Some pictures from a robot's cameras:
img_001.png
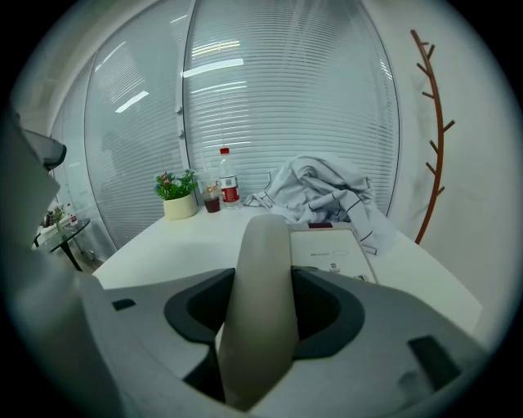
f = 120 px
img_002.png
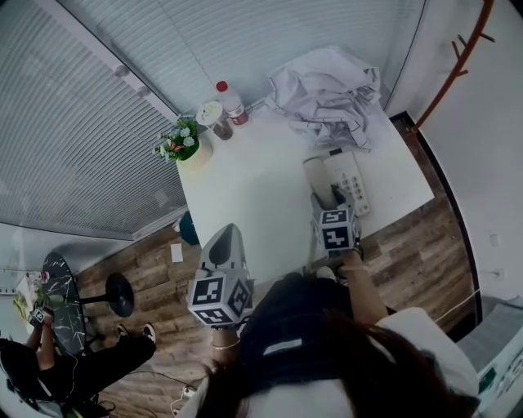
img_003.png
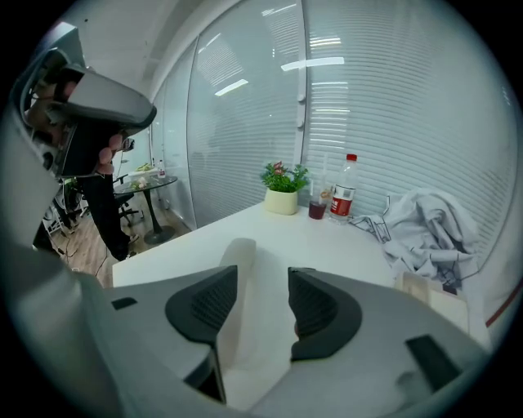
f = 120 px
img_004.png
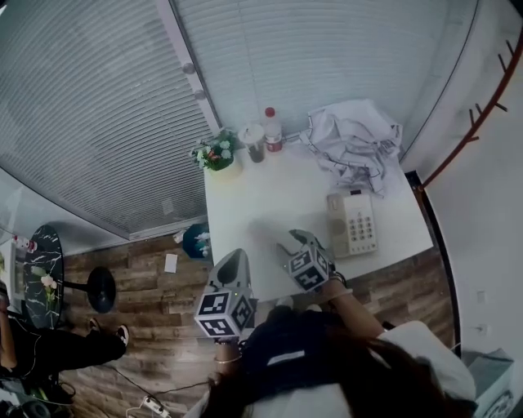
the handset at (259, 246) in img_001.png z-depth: 10.6 cm
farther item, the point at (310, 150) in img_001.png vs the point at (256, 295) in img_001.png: the point at (310, 150) in img_001.png
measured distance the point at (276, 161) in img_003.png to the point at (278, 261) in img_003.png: 44.6 cm
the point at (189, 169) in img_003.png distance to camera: 110.7 cm
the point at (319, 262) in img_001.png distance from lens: 13.2 cm
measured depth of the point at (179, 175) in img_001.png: 49.5 cm
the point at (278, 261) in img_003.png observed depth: 22.7 cm
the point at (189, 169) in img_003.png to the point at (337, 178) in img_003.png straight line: 126.5 cm
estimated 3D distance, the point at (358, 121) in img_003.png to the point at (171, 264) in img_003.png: 65.1 cm
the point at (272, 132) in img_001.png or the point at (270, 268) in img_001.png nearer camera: the point at (270, 268) in img_001.png
